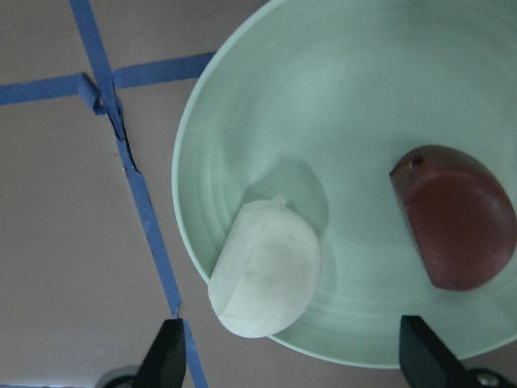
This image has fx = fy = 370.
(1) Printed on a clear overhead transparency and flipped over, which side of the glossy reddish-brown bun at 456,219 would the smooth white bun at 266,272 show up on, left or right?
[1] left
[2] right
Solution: [2]
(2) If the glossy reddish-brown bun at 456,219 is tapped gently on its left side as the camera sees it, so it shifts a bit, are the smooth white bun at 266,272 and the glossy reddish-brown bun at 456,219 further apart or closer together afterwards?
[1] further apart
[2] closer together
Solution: [1]
